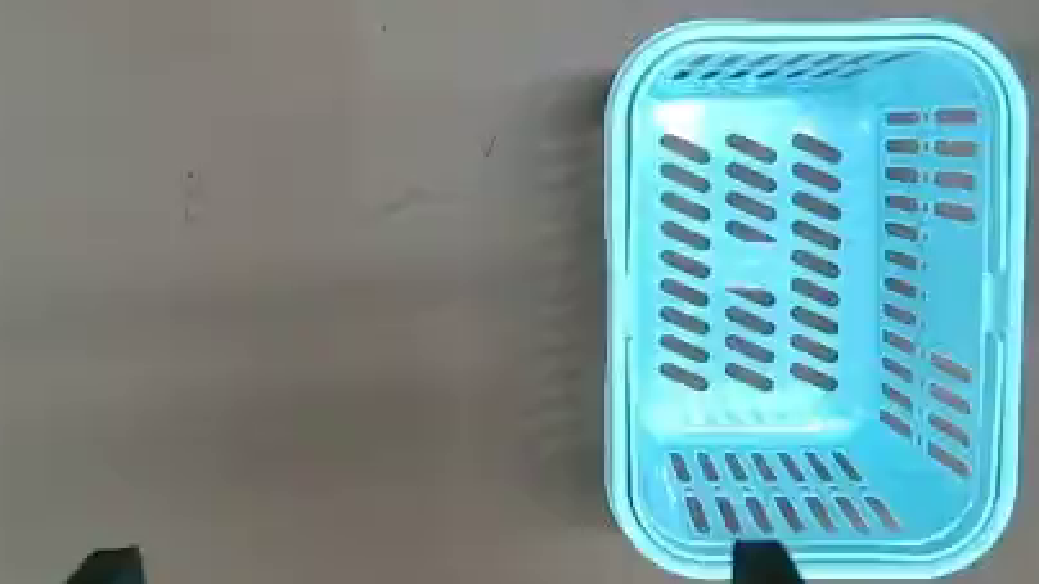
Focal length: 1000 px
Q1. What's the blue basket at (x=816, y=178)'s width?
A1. 19.9 cm

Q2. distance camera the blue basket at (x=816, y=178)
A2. 62.6 cm

